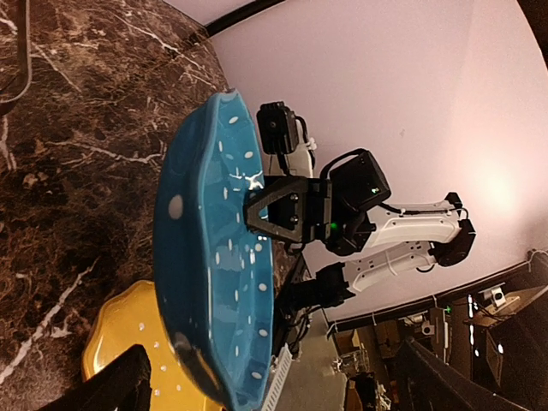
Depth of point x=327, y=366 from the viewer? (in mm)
764
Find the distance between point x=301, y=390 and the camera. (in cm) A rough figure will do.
55
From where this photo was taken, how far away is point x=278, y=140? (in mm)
298
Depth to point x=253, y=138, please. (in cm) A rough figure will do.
22
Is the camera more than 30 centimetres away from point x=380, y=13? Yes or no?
Yes
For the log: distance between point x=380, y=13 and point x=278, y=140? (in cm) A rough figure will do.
67
